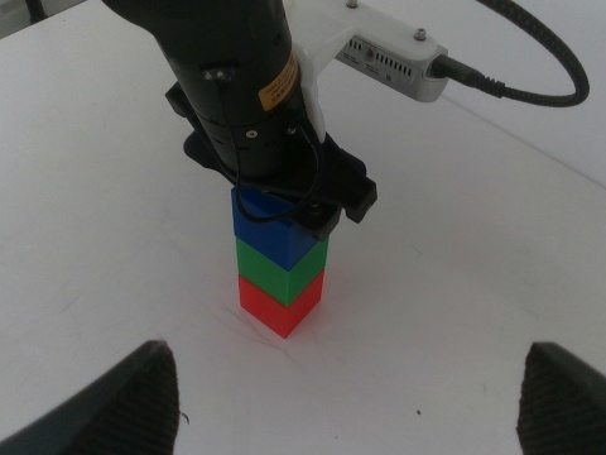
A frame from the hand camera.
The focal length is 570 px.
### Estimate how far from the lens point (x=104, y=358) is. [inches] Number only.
17.7

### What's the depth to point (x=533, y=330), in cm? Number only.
49.6

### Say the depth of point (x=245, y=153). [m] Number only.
0.280

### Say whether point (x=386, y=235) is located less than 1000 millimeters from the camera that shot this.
yep

